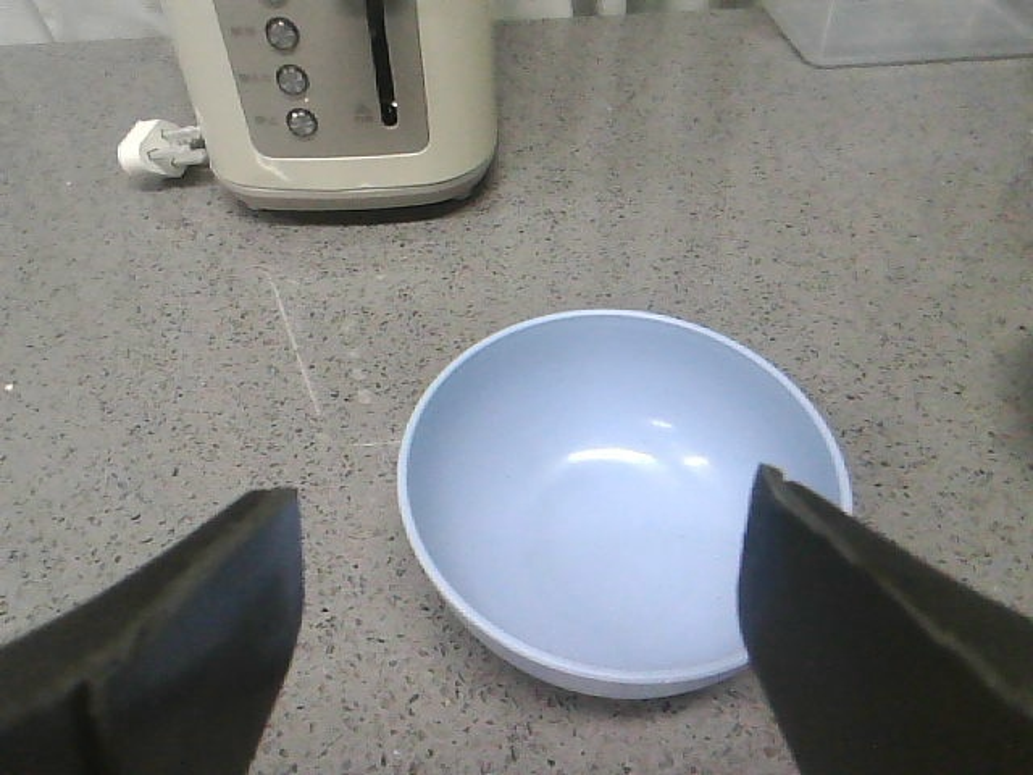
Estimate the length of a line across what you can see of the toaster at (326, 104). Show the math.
Actual span ≈ 14.3 cm
Opposite edges: (192, 104), (494, 104)
Span in the image = 494 − 192 = 302 px
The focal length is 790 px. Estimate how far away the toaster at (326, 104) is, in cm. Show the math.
Distance from the camera = focal length × actual span ÷ span in the image = 790 × 14.3 ÷ 302 = 37.4 cm
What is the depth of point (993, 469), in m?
0.305
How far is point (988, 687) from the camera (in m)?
0.066
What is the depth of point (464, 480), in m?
0.272
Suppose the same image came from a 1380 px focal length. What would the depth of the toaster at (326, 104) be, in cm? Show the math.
Distance from the camera = focal length × actual span ÷ span in the image = 1380 × 14.3 ÷ 302 = 65.3 cm
